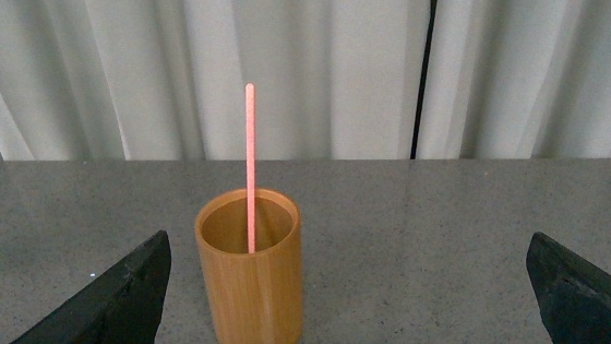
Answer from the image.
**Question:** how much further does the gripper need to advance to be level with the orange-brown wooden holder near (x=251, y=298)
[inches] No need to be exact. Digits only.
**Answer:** 6

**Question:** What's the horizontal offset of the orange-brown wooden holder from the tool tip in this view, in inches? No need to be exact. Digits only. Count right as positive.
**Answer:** -2

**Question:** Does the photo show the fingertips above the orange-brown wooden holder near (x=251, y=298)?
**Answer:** yes

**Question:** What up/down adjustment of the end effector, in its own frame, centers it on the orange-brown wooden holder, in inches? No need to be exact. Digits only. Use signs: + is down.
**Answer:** 7

